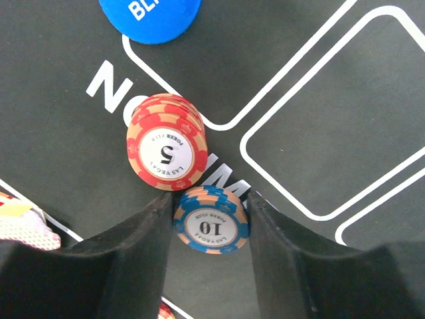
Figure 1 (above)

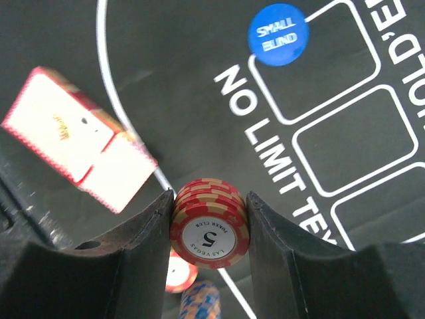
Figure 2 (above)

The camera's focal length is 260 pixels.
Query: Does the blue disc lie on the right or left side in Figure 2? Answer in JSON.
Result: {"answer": "right"}
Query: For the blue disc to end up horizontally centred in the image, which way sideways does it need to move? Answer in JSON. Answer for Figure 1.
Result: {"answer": "right"}
